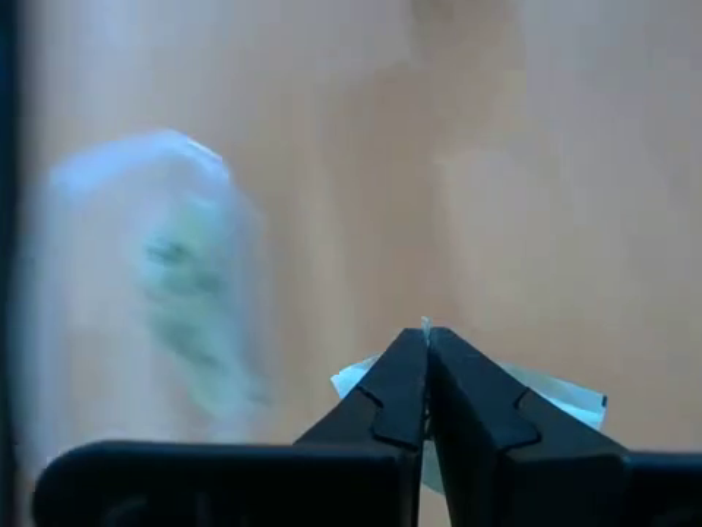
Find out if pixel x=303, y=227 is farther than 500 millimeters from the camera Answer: no
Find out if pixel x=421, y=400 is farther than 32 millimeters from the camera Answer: yes
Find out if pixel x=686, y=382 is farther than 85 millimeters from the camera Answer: yes
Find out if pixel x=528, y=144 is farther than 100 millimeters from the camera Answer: yes
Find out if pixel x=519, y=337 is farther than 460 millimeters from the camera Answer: no
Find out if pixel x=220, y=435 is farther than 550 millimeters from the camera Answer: no
